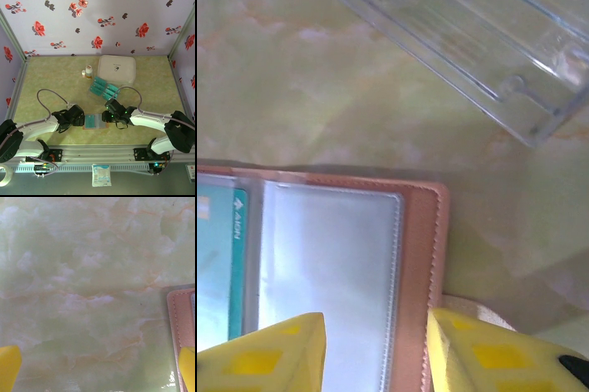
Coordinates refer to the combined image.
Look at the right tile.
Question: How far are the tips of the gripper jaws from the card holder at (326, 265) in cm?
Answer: 5.0

